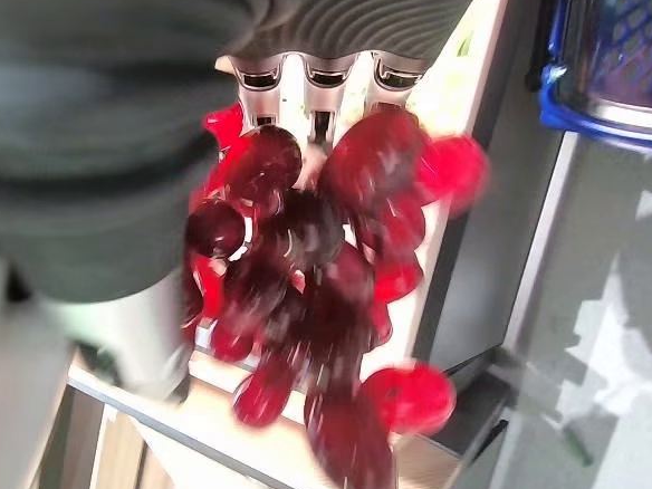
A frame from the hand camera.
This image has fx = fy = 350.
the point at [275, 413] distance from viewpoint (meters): 0.120
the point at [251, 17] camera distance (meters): 0.064
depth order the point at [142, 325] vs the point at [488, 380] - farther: point at [488, 380]
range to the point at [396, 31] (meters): 0.090
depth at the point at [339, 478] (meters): 0.116
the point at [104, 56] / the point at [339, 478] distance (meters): 0.128
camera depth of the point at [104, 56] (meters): 0.048
